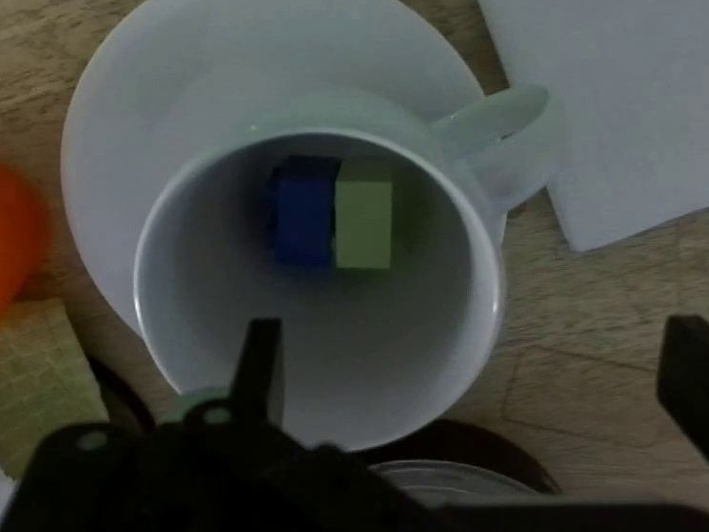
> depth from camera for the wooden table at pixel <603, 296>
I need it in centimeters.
29.5 centimeters
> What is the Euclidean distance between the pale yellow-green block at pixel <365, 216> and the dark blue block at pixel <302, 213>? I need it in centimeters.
2.2 centimeters
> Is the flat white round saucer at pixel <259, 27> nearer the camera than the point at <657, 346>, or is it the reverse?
The flat white round saucer at pixel <259, 27>
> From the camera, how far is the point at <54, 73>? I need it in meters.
0.270 meters
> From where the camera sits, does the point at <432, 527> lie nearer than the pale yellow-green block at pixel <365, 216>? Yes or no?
Yes
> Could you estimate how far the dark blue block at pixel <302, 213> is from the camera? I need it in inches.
9.4 inches
